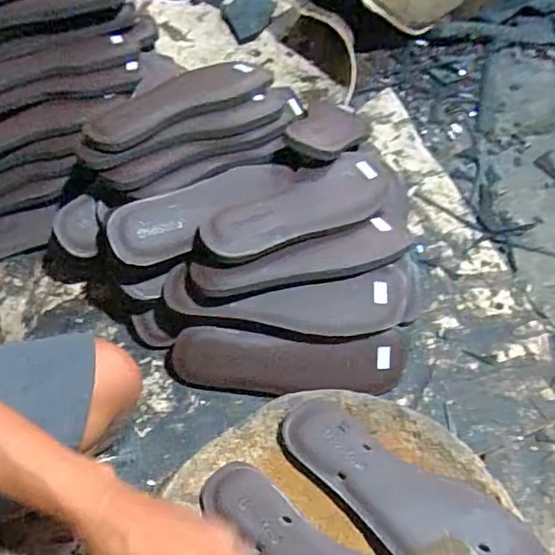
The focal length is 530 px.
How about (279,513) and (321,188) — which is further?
(321,188)

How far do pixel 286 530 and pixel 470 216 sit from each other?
0.51 m

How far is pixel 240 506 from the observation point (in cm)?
45.9

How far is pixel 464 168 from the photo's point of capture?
841mm

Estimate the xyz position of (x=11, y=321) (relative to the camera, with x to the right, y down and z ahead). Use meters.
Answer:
(-0.335, 0.055, 0.628)

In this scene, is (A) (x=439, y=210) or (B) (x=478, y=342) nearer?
(B) (x=478, y=342)

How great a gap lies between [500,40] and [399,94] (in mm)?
204

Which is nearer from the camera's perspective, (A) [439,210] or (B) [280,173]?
(B) [280,173]

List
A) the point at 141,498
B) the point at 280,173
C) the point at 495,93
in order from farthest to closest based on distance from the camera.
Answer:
the point at 495,93 > the point at 280,173 > the point at 141,498

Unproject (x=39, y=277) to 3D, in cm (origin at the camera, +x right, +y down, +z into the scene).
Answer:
(-31.2, 0.0, 66.5)

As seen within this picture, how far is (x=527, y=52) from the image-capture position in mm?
983

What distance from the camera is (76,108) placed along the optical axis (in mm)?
678

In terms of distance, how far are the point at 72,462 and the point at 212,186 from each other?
356 millimetres

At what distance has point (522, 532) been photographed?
1.464 ft

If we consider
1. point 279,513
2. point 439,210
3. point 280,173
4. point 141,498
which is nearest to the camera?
point 141,498

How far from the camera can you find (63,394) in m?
0.45

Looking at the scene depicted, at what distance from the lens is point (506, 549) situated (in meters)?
0.44

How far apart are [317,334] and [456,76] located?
0.56 metres

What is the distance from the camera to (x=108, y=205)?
0.62 m

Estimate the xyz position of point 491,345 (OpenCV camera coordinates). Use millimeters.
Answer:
(246, 86, 661)

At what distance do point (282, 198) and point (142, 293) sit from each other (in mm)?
188

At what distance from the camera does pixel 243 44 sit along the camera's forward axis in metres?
0.97

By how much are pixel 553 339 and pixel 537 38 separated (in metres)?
0.55
